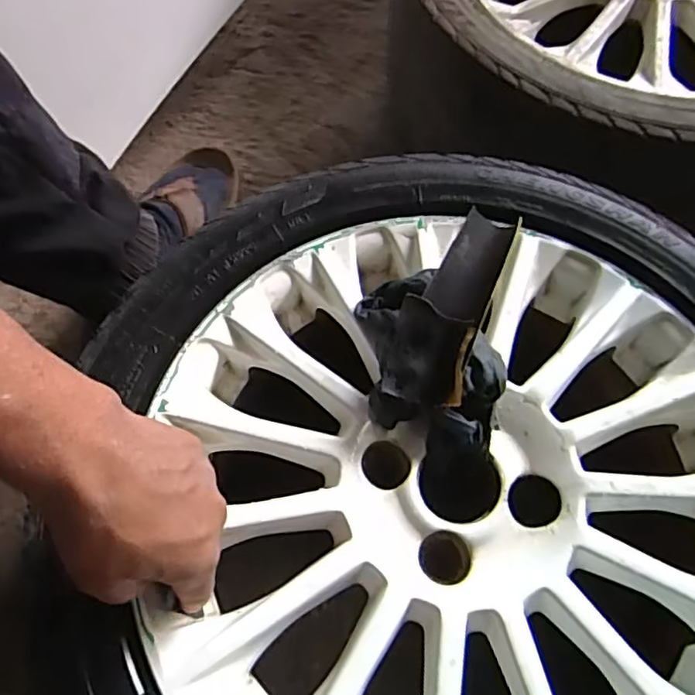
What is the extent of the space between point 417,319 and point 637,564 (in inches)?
8.15

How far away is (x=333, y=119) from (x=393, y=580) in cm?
63.0

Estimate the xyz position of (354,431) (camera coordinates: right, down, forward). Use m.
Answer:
(0.005, 0.058, 0.415)

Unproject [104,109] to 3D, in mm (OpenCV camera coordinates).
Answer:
(-261, -256, 651)

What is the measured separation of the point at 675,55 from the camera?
0.64 metres

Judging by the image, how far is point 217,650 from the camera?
1.175 ft

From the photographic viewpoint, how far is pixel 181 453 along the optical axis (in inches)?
12.67

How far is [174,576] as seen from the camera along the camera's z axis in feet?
1.02

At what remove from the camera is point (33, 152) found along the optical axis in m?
0.45

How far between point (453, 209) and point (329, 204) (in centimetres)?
10.2

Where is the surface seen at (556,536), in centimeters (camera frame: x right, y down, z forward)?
(13.5, 12.2, 39.0)

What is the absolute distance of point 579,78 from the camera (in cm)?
56.2

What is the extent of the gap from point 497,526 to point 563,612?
6.3cm

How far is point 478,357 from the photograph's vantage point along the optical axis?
404 mm

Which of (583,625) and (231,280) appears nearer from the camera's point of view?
(583,625)

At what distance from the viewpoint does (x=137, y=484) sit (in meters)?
0.28

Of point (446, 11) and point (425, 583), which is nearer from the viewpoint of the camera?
point (425, 583)

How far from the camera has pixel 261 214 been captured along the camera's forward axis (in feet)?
1.58

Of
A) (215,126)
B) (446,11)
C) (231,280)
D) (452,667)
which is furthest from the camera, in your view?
(215,126)

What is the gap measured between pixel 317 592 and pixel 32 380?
0.713 feet

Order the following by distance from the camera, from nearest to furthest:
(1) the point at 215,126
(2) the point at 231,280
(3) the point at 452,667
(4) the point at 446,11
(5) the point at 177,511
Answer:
(5) the point at 177,511, (3) the point at 452,667, (2) the point at 231,280, (4) the point at 446,11, (1) the point at 215,126

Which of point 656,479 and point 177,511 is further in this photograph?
point 656,479

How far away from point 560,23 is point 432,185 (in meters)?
0.30
